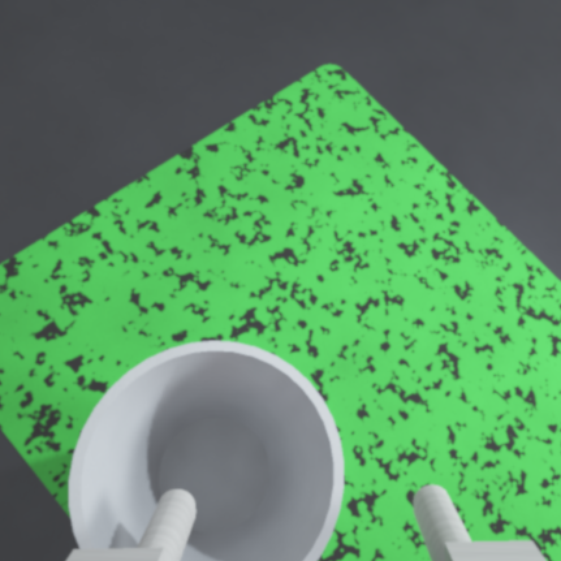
Prompt: distance camera the cup at (231,465)
A. 366 millimeters
B. 126 millimeters
C. 215 millimeters
Response: C. 215 millimeters

Prompt: camera distance: the point at (361,501) less than the point at (449,303)?
A. Yes
B. No
Response: A. Yes

Prompt: The point at (280,547) or the point at (503,379), farther from camera?
A. the point at (280,547)
B. the point at (503,379)
Response: B. the point at (503,379)

Prompt: Need depth of the point at (310,143) from the camera.
A. 1157 millimeters
B. 576 millimeters
C. 287 millimeters
Response: C. 287 millimeters

Prompt: What's the camera's distance to the point at (7,480)?
A. 345 millimeters
B. 77 millimeters
C. 209 millimeters
D. 127 millimeters
Response: C. 209 millimeters

Prompt: Camera-to-point at (245,434) range?
A. 220 millimeters
B. 155 millimeters
C. 313 millimeters
Response: A. 220 millimeters

Prompt: What distance separates the cup at (231,465) from the point at (280,547)?
A. 189 millimeters
B. 110 millimeters
C. 64 millimeters
Response: C. 64 millimeters

